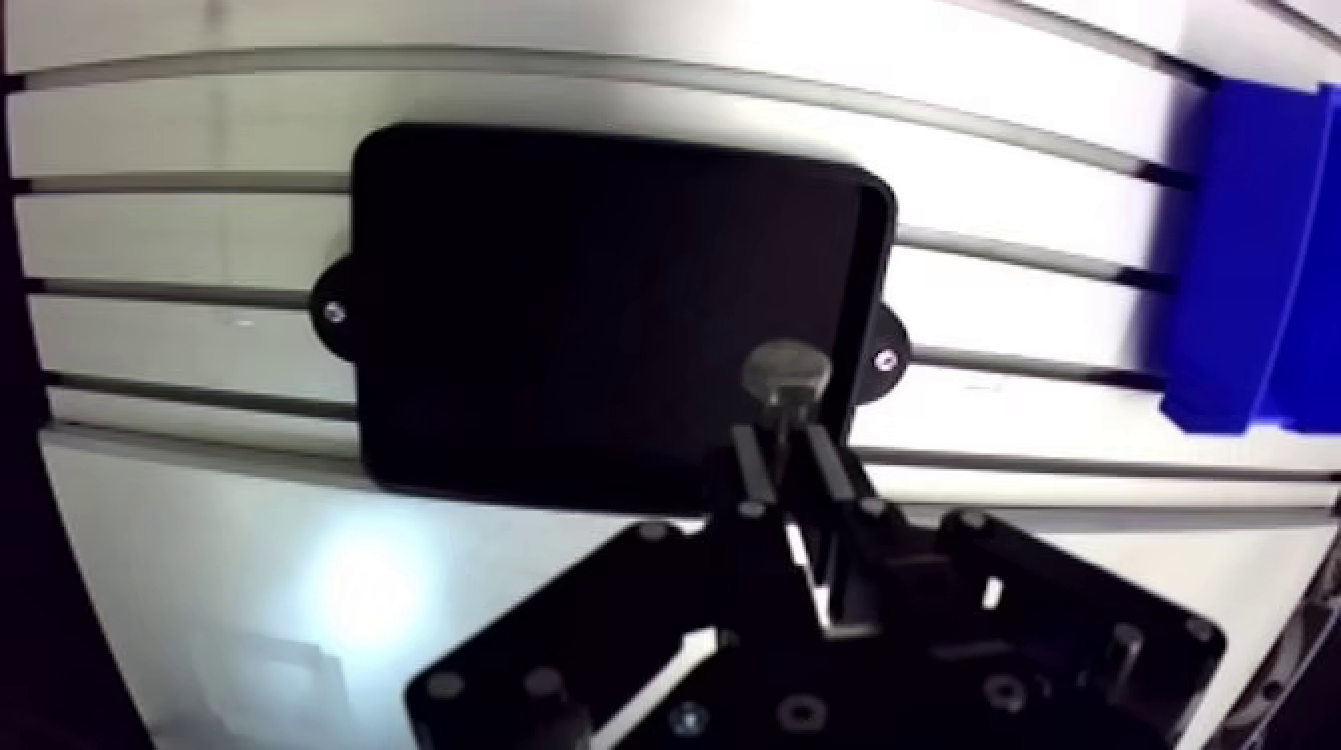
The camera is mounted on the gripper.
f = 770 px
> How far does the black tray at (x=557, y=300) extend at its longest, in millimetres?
I'd put the black tray at (x=557, y=300) at 232mm.
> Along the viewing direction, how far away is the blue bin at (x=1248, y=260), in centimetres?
It's 24.6cm away.
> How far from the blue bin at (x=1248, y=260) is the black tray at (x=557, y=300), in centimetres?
Straight line: 29.1cm.
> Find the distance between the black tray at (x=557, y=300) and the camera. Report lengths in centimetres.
28.5cm from the camera.
